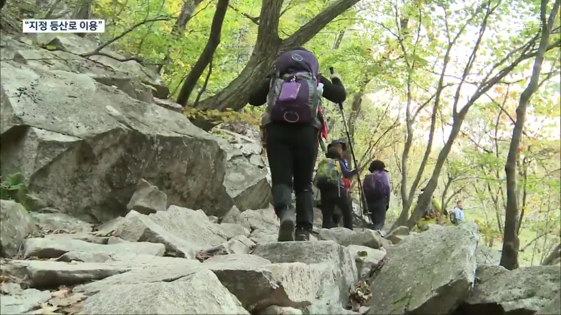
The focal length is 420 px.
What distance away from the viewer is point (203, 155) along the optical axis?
20.7 ft

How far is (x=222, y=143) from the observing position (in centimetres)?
877

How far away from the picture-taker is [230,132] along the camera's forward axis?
13.3m

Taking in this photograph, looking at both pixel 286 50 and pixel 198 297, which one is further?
pixel 286 50

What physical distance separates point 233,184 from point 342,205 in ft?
7.82

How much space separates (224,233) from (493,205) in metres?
11.1

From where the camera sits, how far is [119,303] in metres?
2.26

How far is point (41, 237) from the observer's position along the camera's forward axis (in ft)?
11.7

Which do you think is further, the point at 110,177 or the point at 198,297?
the point at 110,177

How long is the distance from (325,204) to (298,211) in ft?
11.1

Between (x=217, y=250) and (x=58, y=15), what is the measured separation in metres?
5.67

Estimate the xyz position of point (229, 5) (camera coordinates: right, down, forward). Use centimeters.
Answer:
(-119, -359, 998)

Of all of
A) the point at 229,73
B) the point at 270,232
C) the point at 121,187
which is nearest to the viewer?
the point at 121,187

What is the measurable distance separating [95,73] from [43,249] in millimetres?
3699

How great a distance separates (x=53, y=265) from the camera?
110 inches

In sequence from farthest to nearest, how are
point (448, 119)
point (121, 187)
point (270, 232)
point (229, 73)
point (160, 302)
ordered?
point (448, 119), point (229, 73), point (270, 232), point (121, 187), point (160, 302)

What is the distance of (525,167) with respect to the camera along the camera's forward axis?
914 cm

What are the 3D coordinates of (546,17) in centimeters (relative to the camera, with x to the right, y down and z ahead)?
(363, -192, 580)

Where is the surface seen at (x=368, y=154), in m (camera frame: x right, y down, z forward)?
(3.61, -0.13, 17.52)

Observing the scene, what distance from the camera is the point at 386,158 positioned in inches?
811

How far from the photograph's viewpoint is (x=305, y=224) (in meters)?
4.68

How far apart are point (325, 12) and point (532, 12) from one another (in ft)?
15.2

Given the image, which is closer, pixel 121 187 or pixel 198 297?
pixel 198 297
